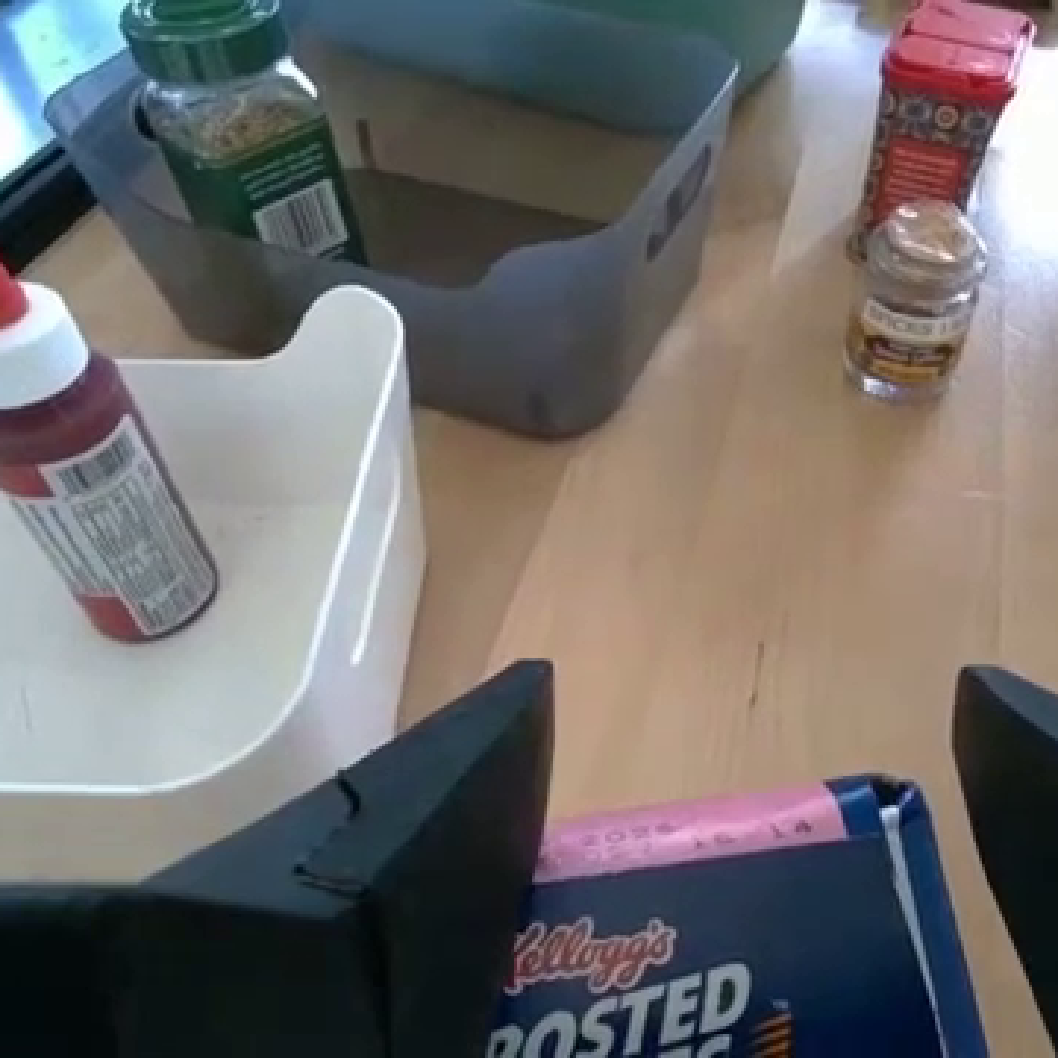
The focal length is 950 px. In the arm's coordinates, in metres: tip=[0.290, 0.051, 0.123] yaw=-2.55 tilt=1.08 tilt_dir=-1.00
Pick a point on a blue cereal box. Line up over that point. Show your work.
Blue cereal box: at (715, 941)
Where the gripper would land: (689, 1028)
Gap right in the image ~ -0.005 m, after correcting for the viewing angle (in raw pixels, the point is right of the landing spot)
Gap up in the image ~ -0.025 m, after correcting for the viewing angle (in raw pixels, the point is above the landing spot)
Image right, in the arm's axes = (cos(yaw), sin(yaw)) = (cos(-2.55), sin(-2.55)) = (-0.830, -0.558)
Image up, in the arm's axes = (-sin(yaw), cos(yaw)) = (0.558, -0.830)
Move = gap right * image right + gap up * image up = -0.005 * (-0.830, -0.558) + (-0.025) * (0.558, -0.830) = (-0.010, 0.024) m
Goal = tip + move = (0.290, 0.051) + (-0.010, 0.024) = (0.280, 0.075) m
Distance to move = sqrt((-0.010)**2 + 0.024**2) = 0.026 m
Lined up already (within 0.02 m)? 0.026 >= 0.02, so no
